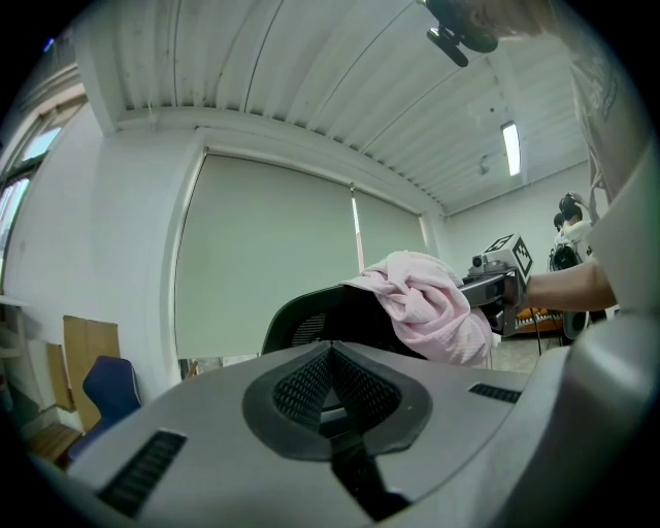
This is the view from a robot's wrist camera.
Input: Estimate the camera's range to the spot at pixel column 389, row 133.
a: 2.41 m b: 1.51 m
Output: b: 1.51 m
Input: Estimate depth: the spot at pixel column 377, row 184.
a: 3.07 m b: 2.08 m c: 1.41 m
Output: b: 2.08 m
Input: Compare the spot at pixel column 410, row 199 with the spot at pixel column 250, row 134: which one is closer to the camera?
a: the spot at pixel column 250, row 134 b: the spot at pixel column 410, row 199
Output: a: the spot at pixel column 250, row 134
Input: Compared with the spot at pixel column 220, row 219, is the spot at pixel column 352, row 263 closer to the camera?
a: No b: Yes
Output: a: No
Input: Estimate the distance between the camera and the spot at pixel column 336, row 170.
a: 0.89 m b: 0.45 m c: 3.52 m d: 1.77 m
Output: d: 1.77 m
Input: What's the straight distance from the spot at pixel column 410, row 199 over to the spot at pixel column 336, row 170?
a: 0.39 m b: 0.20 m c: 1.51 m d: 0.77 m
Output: c: 1.51 m
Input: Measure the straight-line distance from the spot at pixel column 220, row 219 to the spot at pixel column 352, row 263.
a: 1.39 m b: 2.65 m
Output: a: 1.39 m
